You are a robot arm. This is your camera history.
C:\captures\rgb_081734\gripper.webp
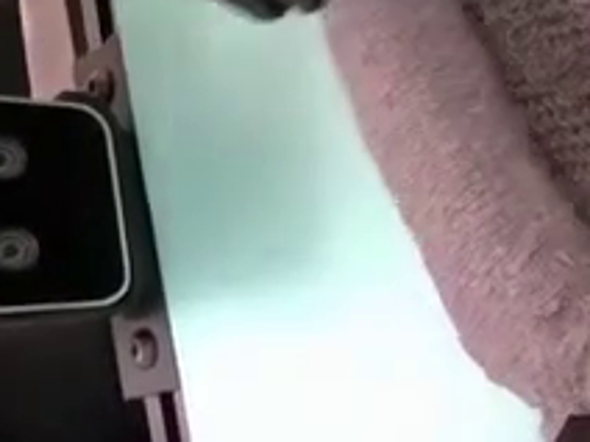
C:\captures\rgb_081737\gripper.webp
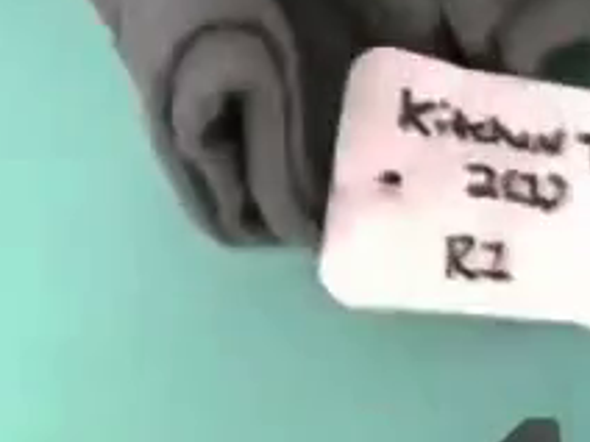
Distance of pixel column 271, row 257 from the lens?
15.5 cm
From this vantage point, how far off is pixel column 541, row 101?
12.3 cm
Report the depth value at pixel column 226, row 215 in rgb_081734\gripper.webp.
19.1 cm
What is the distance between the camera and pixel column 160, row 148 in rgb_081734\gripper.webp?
21.0 cm
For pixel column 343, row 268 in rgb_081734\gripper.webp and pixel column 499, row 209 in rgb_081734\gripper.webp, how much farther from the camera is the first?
5.8 cm
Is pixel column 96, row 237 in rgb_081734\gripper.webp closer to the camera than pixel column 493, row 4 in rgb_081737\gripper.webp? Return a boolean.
False
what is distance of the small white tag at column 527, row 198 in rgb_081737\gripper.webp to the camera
12.5 cm
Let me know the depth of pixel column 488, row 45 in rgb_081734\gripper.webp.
11.7 cm
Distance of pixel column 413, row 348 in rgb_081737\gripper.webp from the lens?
14.6 cm
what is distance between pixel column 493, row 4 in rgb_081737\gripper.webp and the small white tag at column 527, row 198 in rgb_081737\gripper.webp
2.9 cm
